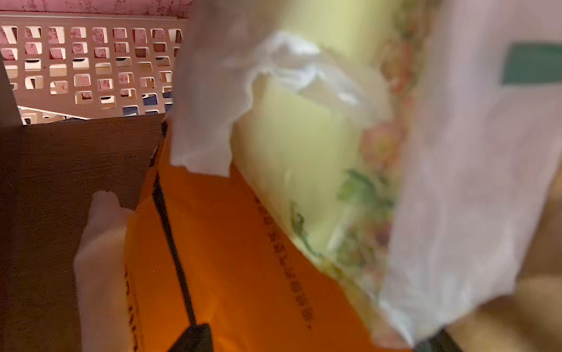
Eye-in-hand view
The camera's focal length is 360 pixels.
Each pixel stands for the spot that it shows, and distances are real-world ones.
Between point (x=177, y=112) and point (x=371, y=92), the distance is 5.8 centimeters.
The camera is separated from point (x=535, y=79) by 5.2 centimeters.
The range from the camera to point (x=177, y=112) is 9.5 centimeters.
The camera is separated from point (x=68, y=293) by 20.9 centimeters.
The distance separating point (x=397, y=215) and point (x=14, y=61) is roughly 45.6 centimeters.
